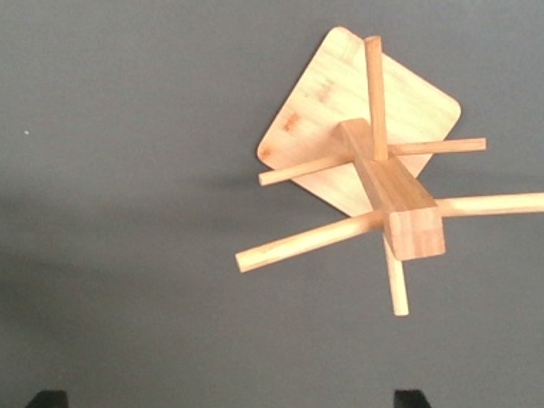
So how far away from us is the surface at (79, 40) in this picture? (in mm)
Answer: 588
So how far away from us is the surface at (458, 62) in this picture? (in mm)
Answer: 577
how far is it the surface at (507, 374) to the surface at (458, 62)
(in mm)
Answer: 372
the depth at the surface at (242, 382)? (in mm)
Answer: 681
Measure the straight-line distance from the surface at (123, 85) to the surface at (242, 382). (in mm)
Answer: 381
